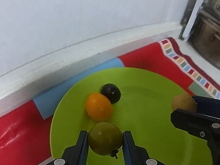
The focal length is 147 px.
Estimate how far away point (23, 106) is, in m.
0.175
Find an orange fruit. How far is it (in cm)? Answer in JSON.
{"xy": [98, 107], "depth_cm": 17.4}
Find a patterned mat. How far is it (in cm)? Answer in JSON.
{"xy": [16, 131], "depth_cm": 16.0}
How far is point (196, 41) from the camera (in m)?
0.361
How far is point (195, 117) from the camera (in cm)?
10.3
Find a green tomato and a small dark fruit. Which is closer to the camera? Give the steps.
Green tomato: pixel (105, 138), depth ~ 10.6 cm
Small dark fruit: pixel (111, 93), depth ~ 19.2 cm
Depths: 10.6 < 19.2
Closer: green tomato
